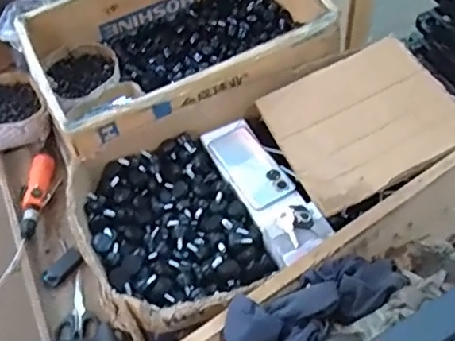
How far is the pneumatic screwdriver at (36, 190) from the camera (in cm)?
99.0
